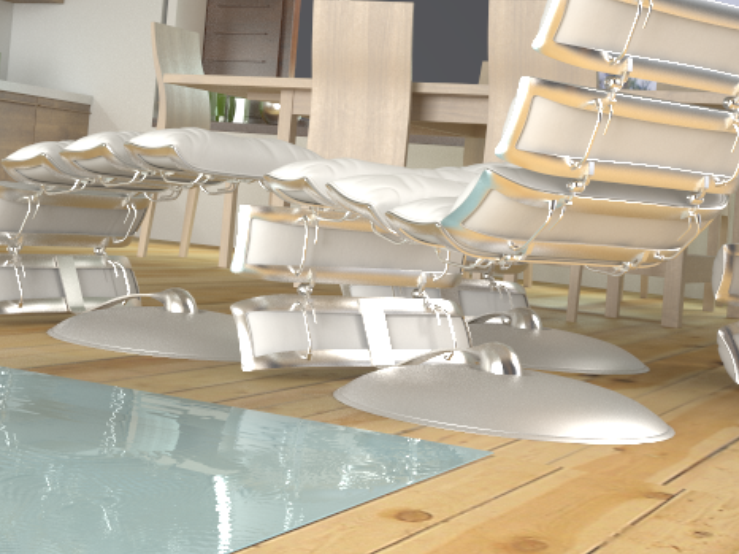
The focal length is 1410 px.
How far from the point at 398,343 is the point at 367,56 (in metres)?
2.41

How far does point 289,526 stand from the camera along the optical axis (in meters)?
1.41

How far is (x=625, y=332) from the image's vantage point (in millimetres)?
4323

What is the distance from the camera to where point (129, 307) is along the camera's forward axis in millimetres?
2942

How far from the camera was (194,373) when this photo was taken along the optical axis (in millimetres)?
2454

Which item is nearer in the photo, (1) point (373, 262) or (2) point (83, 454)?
(2) point (83, 454)

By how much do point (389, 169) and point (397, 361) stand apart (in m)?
0.37

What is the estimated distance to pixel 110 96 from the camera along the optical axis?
26.5ft

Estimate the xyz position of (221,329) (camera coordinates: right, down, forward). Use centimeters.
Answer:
(-29, 10, 277)

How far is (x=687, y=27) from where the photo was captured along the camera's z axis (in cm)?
208

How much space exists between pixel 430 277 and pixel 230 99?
5397 millimetres

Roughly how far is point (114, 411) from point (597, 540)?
75 centimetres

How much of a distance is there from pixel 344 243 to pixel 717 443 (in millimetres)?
729

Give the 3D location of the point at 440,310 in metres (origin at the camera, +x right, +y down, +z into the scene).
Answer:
(0.13, 0.06, 2.73)

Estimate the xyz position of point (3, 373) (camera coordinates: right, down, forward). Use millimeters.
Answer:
(-583, 156, 2223)

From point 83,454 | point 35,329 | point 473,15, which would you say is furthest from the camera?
point 473,15

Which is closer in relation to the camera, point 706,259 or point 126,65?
point 706,259

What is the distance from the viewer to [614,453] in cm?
207

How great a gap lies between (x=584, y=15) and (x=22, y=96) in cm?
604

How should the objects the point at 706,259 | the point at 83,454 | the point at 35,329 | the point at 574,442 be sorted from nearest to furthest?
the point at 83,454, the point at 574,442, the point at 35,329, the point at 706,259

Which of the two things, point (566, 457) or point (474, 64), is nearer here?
point (566, 457)

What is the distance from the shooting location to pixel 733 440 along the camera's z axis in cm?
231

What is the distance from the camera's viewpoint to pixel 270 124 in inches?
307
